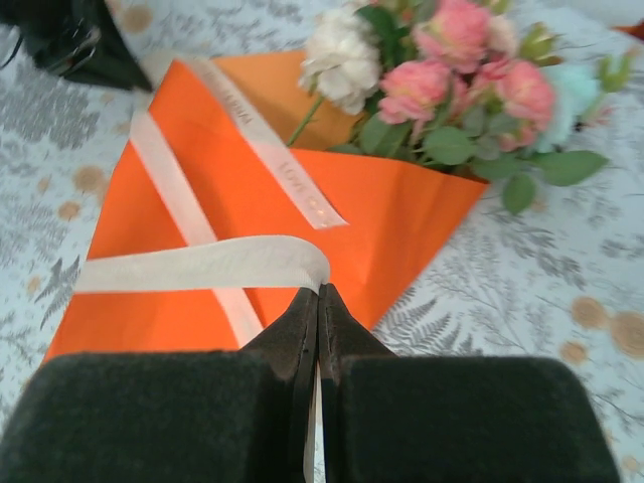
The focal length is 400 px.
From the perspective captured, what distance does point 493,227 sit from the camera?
373 mm

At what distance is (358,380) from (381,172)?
0.299 meters

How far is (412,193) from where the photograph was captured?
12.94 inches

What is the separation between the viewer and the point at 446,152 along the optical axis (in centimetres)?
31.0

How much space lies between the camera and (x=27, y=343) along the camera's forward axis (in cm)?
38.1

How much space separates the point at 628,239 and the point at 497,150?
156 mm

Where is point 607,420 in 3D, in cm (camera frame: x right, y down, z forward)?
(23.7, 15.1, 32.8)

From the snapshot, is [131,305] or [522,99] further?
[131,305]

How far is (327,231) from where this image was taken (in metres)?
0.330

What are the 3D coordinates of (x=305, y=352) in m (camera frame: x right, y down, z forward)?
(-0.004, 0.023, 0.082)

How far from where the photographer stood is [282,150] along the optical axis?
34.8 cm

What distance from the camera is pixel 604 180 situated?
14.80 inches

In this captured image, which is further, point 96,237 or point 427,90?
point 96,237

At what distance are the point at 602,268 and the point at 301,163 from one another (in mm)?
288

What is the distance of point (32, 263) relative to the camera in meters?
0.401

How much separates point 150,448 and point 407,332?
0.345 metres

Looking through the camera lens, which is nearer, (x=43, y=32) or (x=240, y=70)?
(x=43, y=32)

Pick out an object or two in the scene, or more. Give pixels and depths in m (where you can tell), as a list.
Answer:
- ribbon [202,264]
- orange paper [382,201]: 0.324 m
